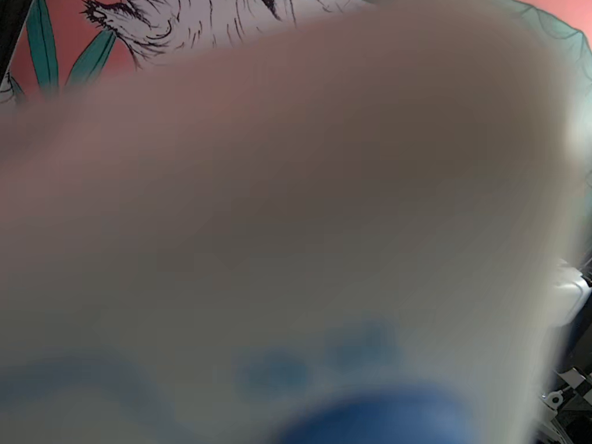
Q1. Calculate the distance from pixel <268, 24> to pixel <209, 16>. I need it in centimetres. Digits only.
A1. 9.5

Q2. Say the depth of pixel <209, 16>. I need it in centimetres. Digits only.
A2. 66.2

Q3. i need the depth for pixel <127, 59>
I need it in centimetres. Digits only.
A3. 69.4

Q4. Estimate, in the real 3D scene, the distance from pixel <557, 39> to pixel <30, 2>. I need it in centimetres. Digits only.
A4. 82.8

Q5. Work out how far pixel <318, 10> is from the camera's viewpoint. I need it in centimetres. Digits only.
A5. 63.7

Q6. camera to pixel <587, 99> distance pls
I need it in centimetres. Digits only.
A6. 61.1

